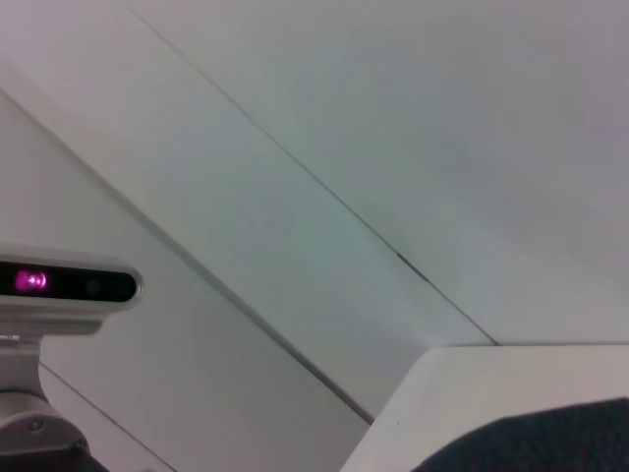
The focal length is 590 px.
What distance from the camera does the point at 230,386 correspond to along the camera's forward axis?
964 millimetres

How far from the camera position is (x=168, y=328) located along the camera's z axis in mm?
951

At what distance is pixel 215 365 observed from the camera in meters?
0.96

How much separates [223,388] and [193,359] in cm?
6.9

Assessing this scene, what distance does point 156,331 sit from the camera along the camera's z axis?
3.132ft

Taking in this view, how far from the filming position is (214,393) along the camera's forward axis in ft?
3.18

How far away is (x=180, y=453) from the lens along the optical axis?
39.38 inches

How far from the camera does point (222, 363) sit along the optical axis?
3.134 feet

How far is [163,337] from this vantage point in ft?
3.14

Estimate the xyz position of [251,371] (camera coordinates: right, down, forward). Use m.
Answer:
(-0.112, 0.212, 0.952)

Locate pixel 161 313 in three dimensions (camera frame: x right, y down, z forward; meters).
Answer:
(-0.252, 0.118, 0.944)

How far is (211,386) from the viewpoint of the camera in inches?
38.12

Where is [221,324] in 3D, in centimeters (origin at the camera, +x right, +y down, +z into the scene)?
(-15.7, 13.6, 93.8)
